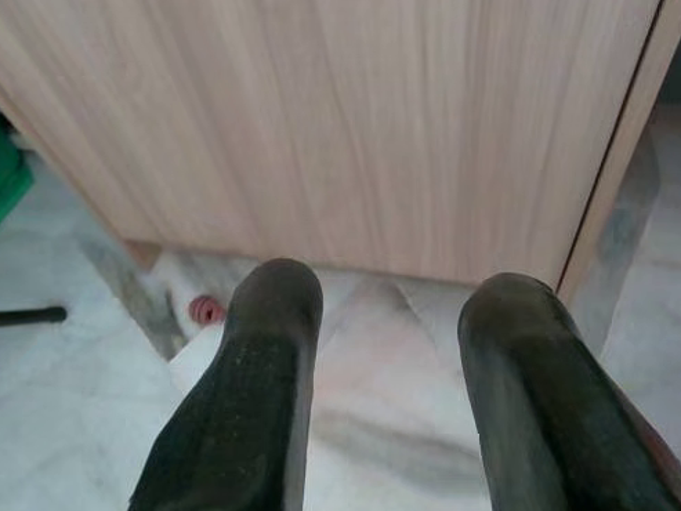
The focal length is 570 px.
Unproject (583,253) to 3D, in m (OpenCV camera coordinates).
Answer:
(0.229, -0.002, 0.527)

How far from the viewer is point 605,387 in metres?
0.066

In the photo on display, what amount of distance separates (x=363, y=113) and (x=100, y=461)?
1.722 ft

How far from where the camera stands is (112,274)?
0.830m

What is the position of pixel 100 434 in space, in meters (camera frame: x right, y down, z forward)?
(-0.299, 0.223, 0.695)

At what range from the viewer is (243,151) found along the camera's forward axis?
0.532 m

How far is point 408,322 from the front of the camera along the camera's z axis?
0.716 meters

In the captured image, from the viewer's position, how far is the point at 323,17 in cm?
38.7

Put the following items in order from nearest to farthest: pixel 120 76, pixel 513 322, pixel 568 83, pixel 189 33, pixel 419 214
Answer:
1. pixel 513 322
2. pixel 568 83
3. pixel 189 33
4. pixel 120 76
5. pixel 419 214

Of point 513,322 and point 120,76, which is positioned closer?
point 513,322

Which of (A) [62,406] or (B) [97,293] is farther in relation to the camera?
(B) [97,293]

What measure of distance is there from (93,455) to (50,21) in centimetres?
49.0

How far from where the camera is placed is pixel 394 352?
27.37 inches

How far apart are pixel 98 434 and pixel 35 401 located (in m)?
0.113

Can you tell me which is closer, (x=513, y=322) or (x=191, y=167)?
(x=513, y=322)

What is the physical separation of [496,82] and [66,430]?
2.122ft

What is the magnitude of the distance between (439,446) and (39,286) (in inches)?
24.46

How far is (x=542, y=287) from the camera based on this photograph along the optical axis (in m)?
0.091

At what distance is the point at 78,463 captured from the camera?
0.678m

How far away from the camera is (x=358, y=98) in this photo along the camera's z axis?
0.441 m

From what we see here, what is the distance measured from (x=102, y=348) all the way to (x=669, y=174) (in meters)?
0.845

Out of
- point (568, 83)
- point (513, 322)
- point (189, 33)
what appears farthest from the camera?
point (189, 33)

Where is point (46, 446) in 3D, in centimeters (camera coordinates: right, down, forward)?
(-36.7, 23.9, 69.8)
